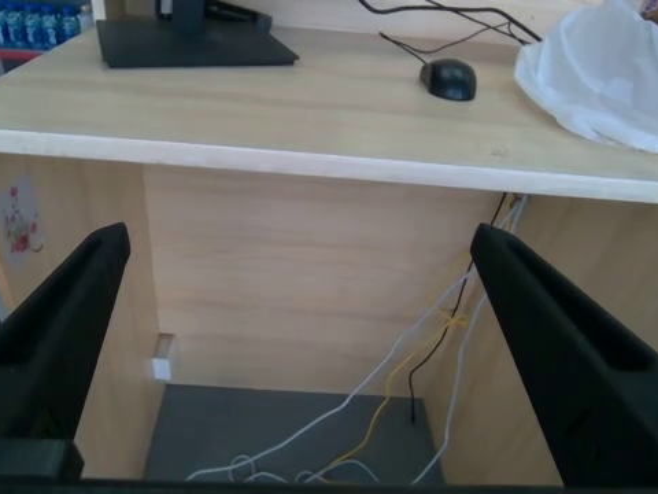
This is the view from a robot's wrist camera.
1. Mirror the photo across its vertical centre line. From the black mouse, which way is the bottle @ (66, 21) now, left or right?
Right.
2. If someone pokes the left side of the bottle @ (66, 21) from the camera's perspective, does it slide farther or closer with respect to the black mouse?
Closer.
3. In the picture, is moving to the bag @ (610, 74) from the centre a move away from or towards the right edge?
Towards.
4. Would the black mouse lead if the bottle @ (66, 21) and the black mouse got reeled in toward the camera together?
Yes.
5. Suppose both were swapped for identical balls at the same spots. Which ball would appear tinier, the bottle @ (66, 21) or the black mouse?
The bottle.
